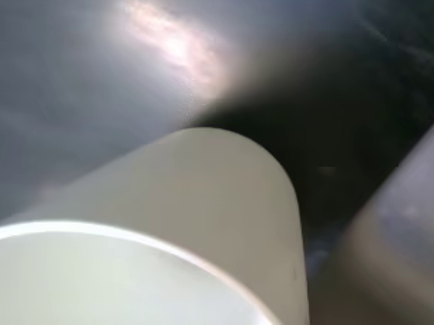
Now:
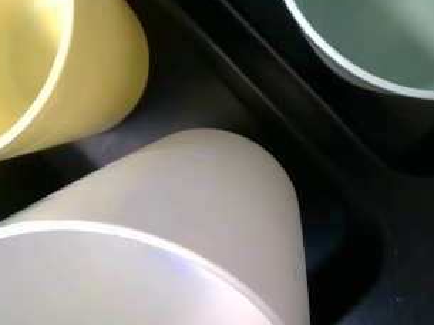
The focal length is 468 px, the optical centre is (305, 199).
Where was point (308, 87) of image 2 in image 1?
out of view
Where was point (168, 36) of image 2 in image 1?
out of view
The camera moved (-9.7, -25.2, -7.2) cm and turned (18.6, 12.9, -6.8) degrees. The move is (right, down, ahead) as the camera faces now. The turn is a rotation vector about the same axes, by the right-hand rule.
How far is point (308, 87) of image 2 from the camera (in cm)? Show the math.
Match in image 1: out of view, so can't triangulate
Depth by eye: about 17.4 cm
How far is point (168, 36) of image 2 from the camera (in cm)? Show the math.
Match in image 1: out of view, so can't triangulate
Depth by eye: about 17.2 cm
